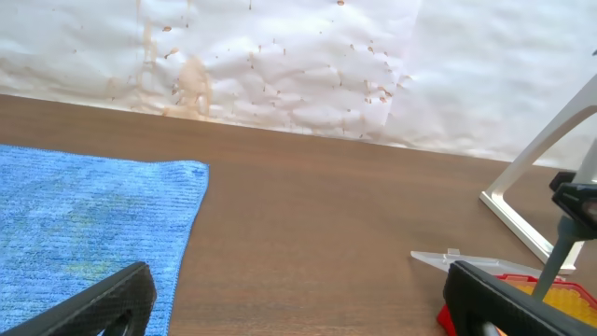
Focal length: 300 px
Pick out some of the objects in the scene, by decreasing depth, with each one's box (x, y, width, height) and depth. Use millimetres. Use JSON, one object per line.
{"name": "white metal stand", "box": [479, 76, 118, 198], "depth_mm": 373}
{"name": "blue cloth", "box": [0, 146, 209, 190], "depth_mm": 315}
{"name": "yellow sponge", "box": [515, 285, 82, 43], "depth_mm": 268}

